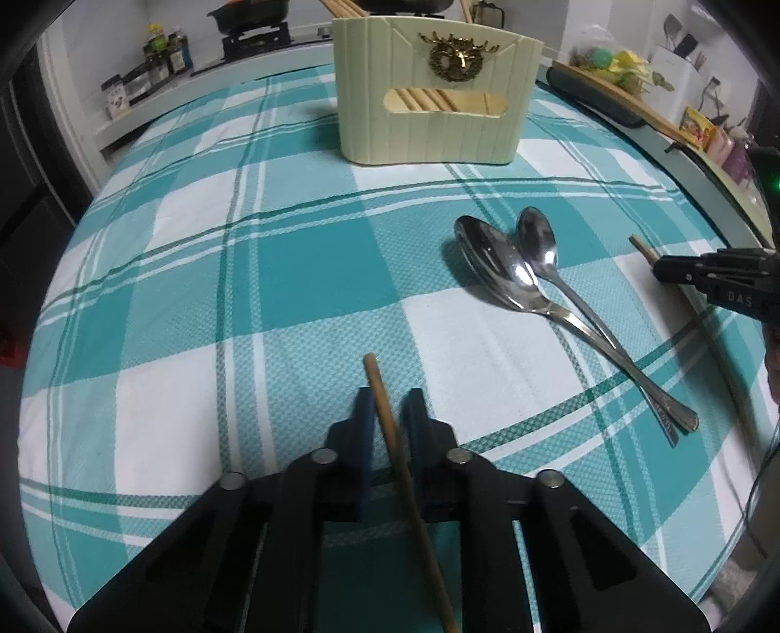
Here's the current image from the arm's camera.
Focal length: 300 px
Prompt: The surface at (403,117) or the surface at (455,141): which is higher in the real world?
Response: The surface at (403,117)

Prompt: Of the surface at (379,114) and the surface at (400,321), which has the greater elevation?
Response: The surface at (379,114)

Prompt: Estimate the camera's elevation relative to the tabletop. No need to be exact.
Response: About 13 cm

